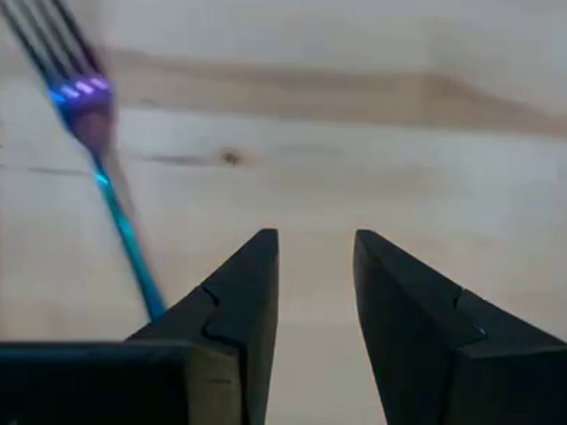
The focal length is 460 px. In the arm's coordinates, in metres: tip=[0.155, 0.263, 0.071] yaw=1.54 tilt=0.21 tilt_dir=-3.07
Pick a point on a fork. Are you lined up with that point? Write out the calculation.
Fork: pixel (37, 13)
Spot straight below the gripper: (311, 190)
Gap right in the image: about -0.109 m
Gap up in the image: about 0.074 m
Image right, in the arm's axes = (cos(yaw), sin(yaw)) = (cos(1.54), sin(1.54)) = (0.031, 1.000)
Image up, in the arm's axes = (-sin(yaw), cos(yaw)) = (-1.000, 0.031)
Move = gap right * image right + gap up * image up = -0.109 * (0.031, 1.000) + 0.074 * (-1.000, 0.031) = (-0.077, -0.107) m
New position = tip + move = (0.155, 0.263) + (-0.077, -0.107) = (0.078, 0.156) m
Length of the move = sqrt((-0.077)^2 + (-0.107)^2) = 0.132 m
Lined up (within 0.02 m)? 0.132 >= 0.02, so no
